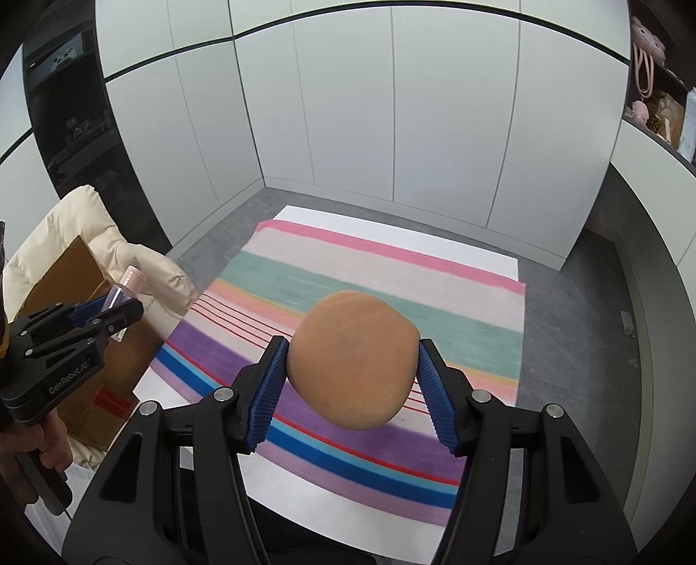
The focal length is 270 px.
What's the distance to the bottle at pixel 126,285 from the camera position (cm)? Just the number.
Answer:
16.0
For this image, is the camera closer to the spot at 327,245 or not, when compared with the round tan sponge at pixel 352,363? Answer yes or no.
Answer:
no
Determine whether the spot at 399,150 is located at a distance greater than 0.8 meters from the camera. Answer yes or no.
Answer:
yes
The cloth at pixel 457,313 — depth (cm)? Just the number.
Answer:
39.6
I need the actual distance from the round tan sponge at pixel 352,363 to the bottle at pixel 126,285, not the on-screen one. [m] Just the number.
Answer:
0.191
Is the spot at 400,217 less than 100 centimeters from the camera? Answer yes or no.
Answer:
no
